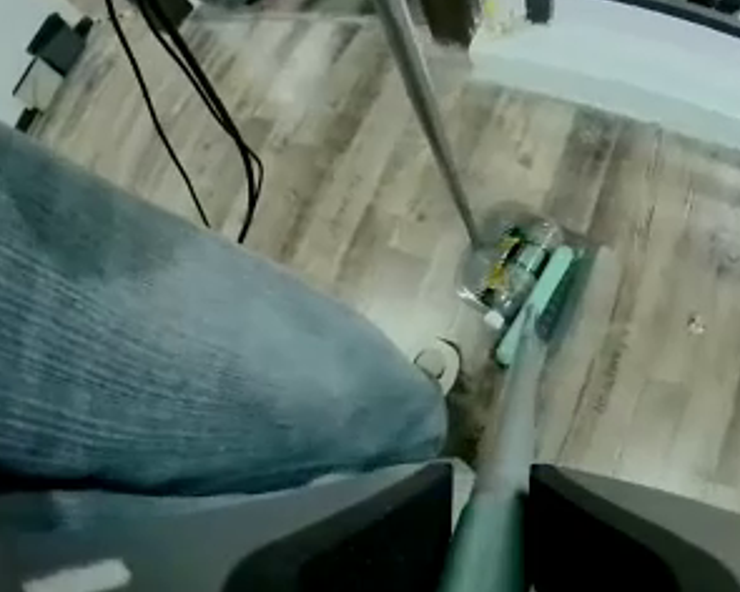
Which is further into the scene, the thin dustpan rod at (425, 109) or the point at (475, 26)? The farther one is the point at (475, 26).
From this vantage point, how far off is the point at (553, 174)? About 79.5 cm from the camera.
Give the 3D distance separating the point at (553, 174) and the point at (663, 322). Approximately 43.2 cm.
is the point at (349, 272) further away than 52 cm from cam yes
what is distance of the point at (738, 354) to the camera About 54.9 cm from the camera.
